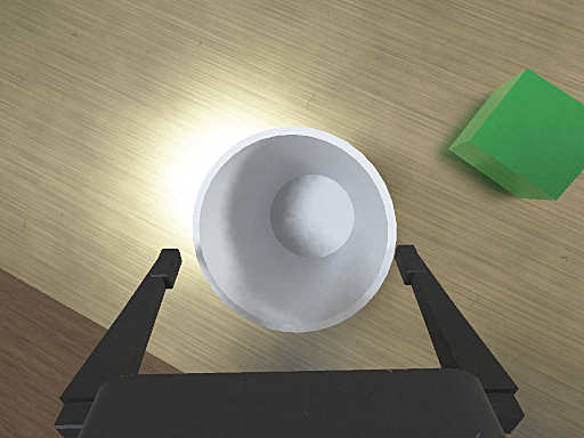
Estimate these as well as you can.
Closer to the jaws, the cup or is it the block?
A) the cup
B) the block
A
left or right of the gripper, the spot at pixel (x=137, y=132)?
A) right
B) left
B
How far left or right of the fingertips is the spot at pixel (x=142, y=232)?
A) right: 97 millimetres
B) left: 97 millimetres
B
